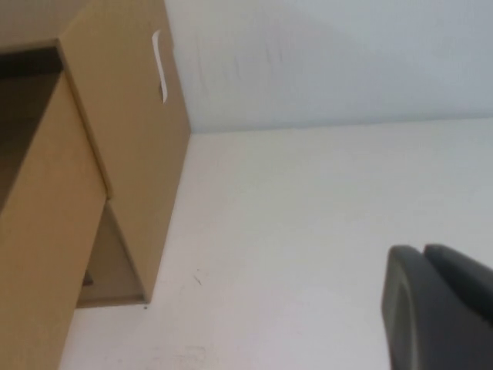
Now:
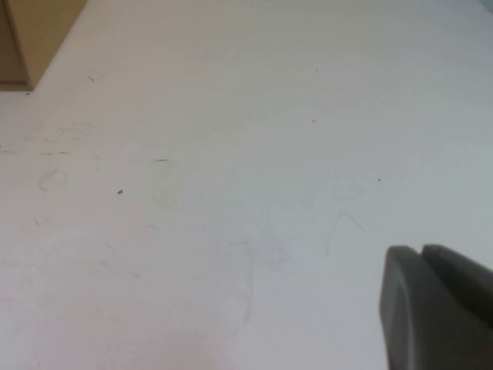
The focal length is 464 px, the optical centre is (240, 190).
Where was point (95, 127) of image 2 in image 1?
[208, 350]
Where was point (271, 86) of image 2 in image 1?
[368, 278]
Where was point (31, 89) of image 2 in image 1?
[148, 302]
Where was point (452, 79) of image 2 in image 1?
out of view
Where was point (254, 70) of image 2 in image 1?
[348, 254]
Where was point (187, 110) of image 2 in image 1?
[290, 320]
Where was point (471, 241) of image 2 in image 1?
out of view
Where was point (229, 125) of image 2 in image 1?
[332, 340]
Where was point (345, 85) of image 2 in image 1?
hidden
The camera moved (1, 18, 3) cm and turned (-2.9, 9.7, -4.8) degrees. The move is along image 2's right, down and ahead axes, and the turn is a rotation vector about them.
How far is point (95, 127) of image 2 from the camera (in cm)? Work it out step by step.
In image 1: (208, 350)
Lens distortion: small
Without the rotation = (208, 350) rotated by (2.9, -9.7, 4.8) degrees = (116, 322)
Disparity in y = 322 - 127 = 195 px
Pixels from centre = 322 - 190 = 132 px
Depth = (focal length * move down - pixels from centre * move ahead) / disparity = (464 * 18 - 132 * 3) / 195 = (8352 - 396) / 195 = 7956 / 195 = 40.8 cm
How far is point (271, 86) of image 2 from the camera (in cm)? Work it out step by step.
In image 1: (368, 278)
Lens distortion: small
Without the rotation = (368, 278) rotated by (2.9, -9.7, 4.8) degrees = (279, 258)
Disparity in y = 258 - 86 = 172 px
Pixels from centre = 258 - 190 = 68 px
Depth = (focal length * move down - pixels from centre * move ahead) / disparity = (464 * 18 - 68 * 3) / 172 = (8352 - 204) / 172 = 8148 / 172 = 47.4 cm
